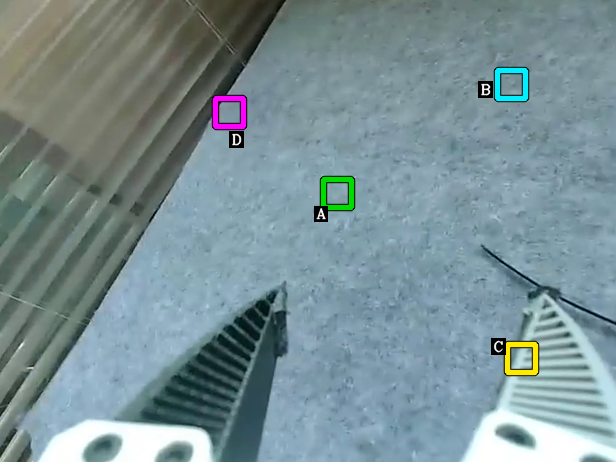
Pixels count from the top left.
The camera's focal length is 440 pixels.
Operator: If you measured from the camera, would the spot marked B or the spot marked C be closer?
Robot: the spot marked C
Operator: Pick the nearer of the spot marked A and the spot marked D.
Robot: the spot marked A
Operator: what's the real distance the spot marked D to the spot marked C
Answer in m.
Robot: 0.407 m
